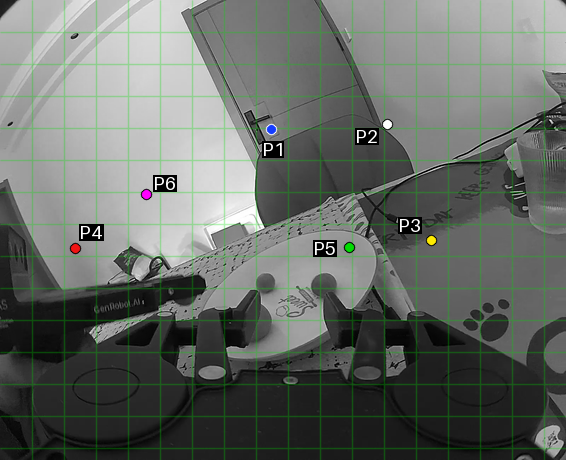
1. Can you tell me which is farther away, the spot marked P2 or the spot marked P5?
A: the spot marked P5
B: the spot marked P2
B
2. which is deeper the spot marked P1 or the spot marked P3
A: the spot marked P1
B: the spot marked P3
A
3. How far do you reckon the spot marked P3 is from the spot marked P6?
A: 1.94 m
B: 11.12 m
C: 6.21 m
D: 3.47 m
A
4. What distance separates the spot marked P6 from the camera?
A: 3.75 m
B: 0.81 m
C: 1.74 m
C
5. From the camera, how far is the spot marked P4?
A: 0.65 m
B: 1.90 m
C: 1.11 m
B
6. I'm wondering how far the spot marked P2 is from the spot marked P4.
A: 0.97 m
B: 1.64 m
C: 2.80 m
C
